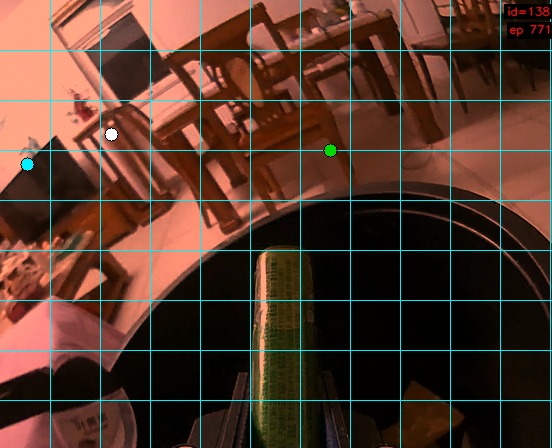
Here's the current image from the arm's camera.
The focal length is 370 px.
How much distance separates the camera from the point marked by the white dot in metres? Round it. Approximately 3.4 m.
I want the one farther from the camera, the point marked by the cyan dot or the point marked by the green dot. The point marked by the cyan dot.
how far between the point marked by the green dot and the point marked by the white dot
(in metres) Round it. Approximately 2.1 m.
